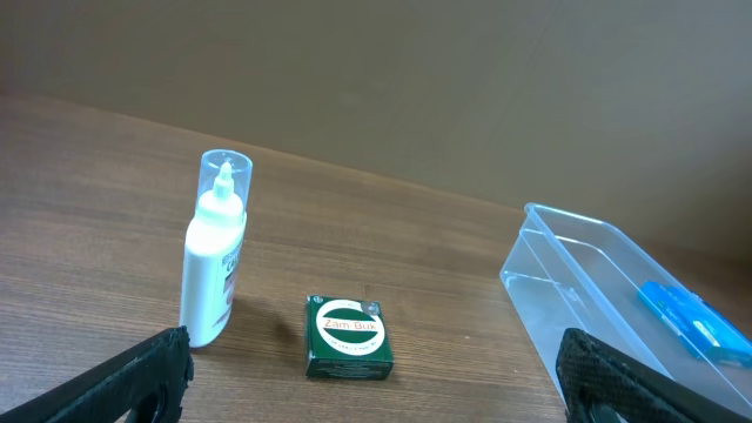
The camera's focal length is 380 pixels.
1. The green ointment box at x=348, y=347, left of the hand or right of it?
Left.
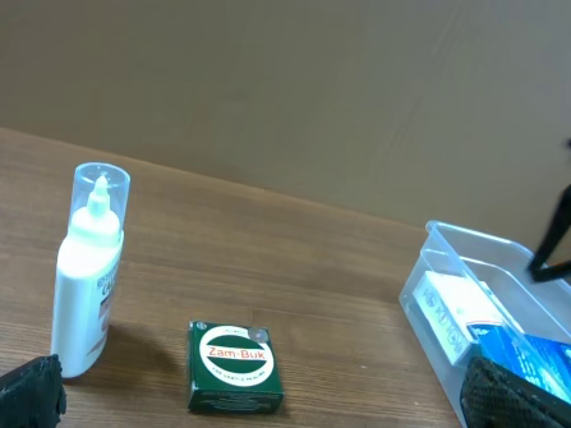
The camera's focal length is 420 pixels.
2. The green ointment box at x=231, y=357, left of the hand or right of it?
Left.
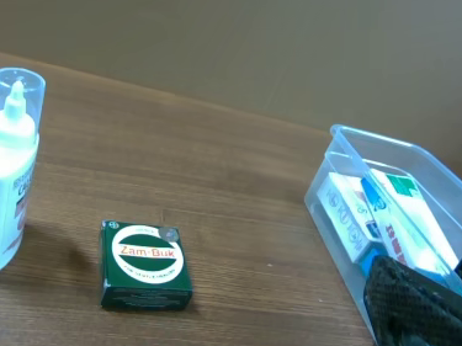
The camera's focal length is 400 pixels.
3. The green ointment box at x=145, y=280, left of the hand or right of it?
Left.
